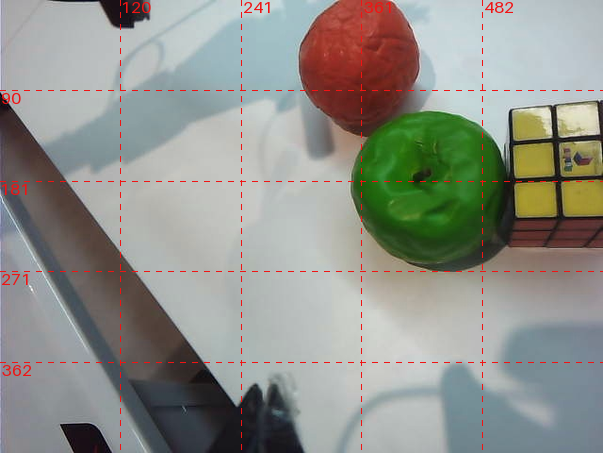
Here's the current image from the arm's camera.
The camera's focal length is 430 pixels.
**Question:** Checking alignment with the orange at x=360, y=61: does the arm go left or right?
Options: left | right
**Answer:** right

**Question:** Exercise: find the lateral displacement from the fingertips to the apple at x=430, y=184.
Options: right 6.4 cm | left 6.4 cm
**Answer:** right 6.4 cm

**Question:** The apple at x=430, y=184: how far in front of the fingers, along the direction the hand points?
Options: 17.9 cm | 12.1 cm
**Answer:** 12.1 cm

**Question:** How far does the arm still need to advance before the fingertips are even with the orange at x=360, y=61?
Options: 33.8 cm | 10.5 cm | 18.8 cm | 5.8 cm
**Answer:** 18.8 cm

